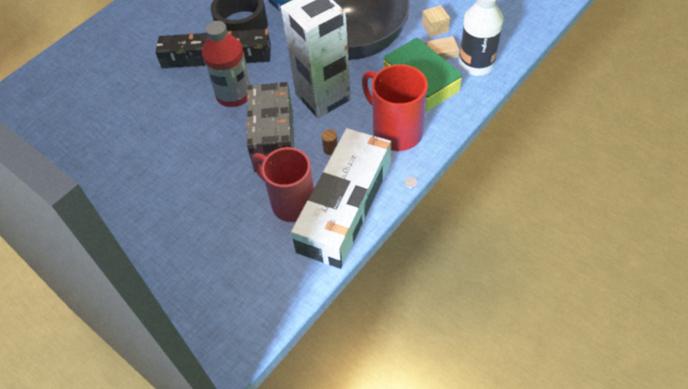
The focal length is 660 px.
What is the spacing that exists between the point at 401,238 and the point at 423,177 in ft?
2.41

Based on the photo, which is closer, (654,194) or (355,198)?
(355,198)

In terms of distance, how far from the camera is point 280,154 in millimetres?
920

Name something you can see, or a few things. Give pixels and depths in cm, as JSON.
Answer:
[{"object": "box", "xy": [192, 46], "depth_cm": 111.3}, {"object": "bottle", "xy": [481, 35], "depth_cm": 102.2}, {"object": "cube", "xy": [436, 21], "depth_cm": 112.2}]

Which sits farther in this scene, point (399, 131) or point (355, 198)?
point (399, 131)

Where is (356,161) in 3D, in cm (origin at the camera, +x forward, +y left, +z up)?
(93.5, -1.8, 4.7)

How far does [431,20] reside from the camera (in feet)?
3.69

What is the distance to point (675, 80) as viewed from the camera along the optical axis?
76.94 inches

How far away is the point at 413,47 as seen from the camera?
1084 mm

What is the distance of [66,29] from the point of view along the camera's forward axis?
7.291 ft

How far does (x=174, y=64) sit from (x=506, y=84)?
562 millimetres

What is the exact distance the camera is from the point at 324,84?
1.01m

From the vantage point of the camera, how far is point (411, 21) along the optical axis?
117.5 cm

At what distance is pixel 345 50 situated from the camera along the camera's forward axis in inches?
38.70

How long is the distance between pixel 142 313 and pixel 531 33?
86.9 cm

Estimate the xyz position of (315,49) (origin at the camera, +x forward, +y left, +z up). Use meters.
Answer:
(0.942, 0.041, 0.207)

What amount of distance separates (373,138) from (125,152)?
0.40m
